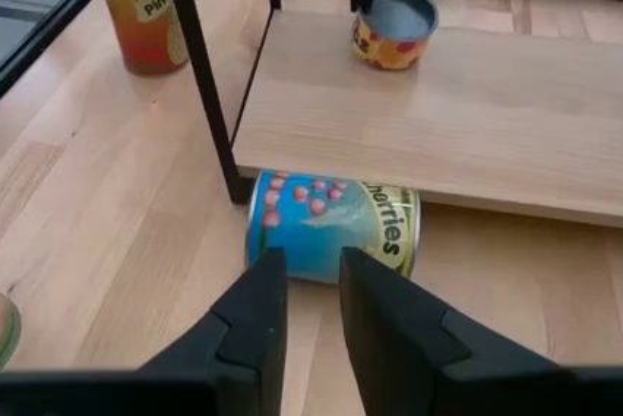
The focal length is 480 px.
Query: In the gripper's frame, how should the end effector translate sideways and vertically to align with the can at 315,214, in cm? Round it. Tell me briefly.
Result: The gripper should go 1 centimeter right and 5 centimeters down.
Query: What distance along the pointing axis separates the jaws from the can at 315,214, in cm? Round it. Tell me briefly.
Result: It's 16 centimeters.
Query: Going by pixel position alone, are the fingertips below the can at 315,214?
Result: Yes.
